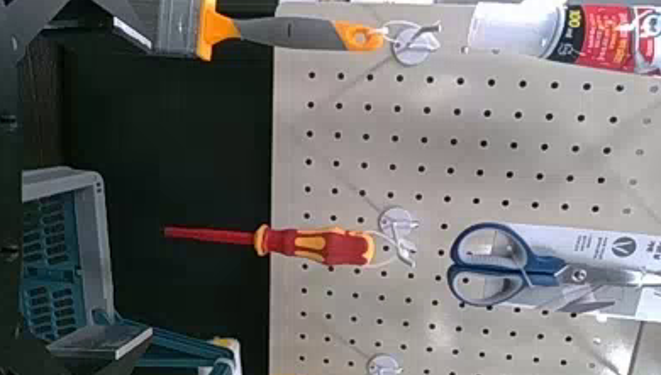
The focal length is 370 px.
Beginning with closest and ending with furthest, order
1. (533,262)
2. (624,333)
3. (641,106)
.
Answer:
(533,262), (641,106), (624,333)

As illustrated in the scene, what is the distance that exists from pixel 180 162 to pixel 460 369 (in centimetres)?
39.5

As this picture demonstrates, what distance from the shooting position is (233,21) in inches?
11.45

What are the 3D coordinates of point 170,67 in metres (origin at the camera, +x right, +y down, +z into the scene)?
(-0.175, -0.132, 0.403)

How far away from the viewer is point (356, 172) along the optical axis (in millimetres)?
381

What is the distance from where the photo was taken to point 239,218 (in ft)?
1.393

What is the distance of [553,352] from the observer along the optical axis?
0.394 meters

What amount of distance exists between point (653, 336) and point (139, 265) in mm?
579

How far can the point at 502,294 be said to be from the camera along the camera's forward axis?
0.302 meters

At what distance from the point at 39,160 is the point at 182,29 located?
0.851ft

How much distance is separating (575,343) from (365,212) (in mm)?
268

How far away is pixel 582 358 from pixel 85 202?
508mm

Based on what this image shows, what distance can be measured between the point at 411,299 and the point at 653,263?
21.1 cm

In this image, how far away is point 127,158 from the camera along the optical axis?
1.395 feet

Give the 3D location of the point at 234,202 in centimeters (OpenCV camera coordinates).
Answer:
(-11.0, 1.8, 42.2)

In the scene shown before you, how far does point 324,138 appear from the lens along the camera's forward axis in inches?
14.92

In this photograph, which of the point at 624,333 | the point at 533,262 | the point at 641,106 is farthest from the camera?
the point at 624,333

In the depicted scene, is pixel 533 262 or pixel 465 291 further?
pixel 465 291

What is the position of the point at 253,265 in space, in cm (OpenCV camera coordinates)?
(-9.1, 9.2, 43.2)

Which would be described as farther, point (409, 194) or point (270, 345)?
point (270, 345)

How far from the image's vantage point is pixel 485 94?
35.4cm

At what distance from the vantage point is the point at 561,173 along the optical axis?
359 millimetres
